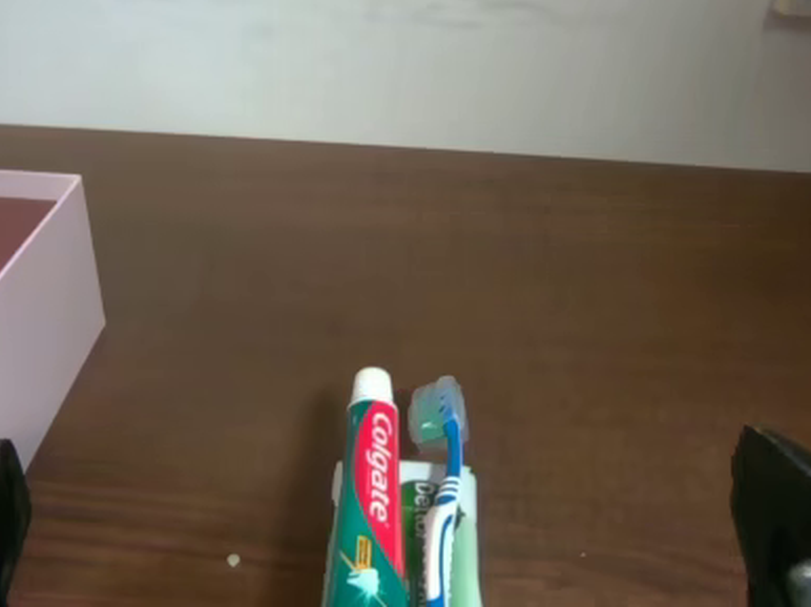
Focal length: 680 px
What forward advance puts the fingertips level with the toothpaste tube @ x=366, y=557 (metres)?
0.082 metres.
